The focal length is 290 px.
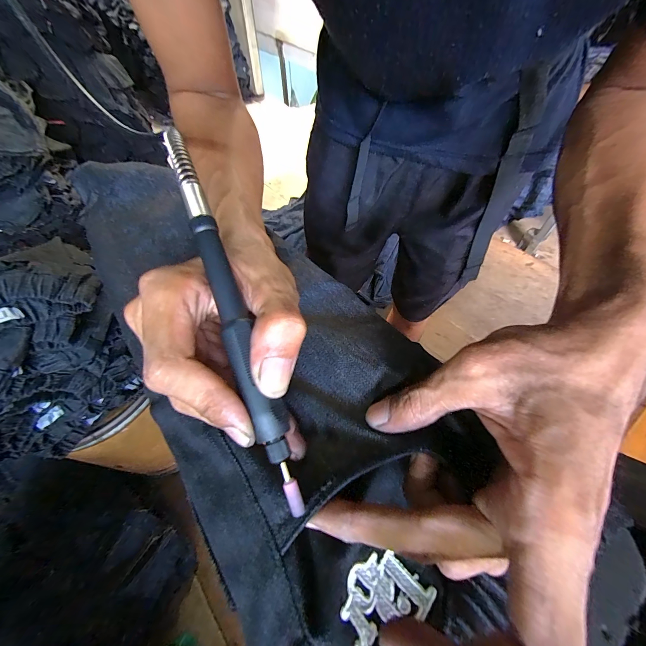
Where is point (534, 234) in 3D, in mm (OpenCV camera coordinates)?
(1032, -435, 1421)

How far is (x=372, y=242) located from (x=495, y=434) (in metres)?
0.449

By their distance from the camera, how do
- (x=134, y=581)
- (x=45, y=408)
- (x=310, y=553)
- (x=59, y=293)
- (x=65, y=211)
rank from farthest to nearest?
(x=65, y=211) → (x=134, y=581) → (x=45, y=408) → (x=59, y=293) → (x=310, y=553)

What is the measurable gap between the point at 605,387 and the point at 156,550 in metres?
1.007

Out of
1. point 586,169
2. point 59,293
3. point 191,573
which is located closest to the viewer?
point 586,169

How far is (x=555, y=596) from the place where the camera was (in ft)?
0.280

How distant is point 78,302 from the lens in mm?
437

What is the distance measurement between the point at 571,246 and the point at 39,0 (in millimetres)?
1913

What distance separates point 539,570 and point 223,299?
6.18 inches

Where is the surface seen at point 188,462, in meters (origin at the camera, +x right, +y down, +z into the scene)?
(-0.082, 0.084, 0.176)

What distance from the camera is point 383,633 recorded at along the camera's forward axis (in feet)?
0.313

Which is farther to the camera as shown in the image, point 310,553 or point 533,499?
point 310,553

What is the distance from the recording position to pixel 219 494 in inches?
6.18

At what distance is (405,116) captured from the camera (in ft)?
1.177

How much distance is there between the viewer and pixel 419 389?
0.146m

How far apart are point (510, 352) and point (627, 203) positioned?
0.138 meters

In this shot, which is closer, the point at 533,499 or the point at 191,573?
the point at 533,499

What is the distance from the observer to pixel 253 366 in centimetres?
13.0

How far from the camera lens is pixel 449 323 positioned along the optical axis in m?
1.311

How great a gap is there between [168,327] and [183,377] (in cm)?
2.4

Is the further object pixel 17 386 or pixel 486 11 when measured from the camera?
pixel 17 386

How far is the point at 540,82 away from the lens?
0.323 m

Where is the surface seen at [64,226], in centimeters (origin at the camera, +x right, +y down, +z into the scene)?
(-90.0, -33.5, 101.3)
